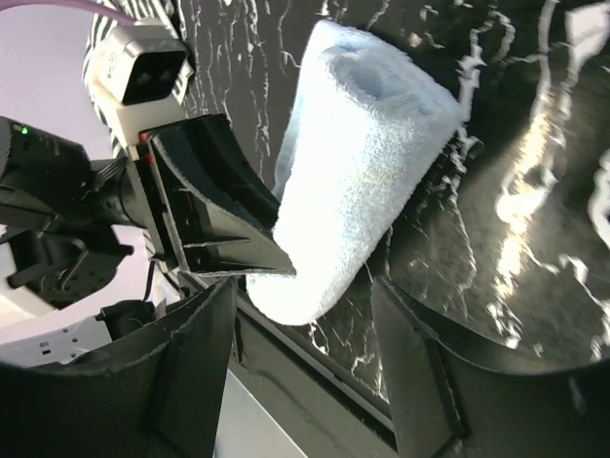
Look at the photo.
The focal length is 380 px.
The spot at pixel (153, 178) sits 25.0 centimetres from the camera.
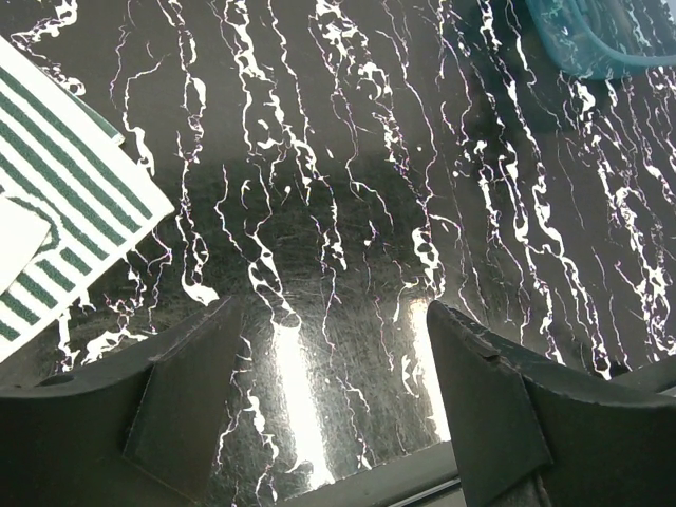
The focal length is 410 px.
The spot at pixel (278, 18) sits 42.1 centimetres from the camera.
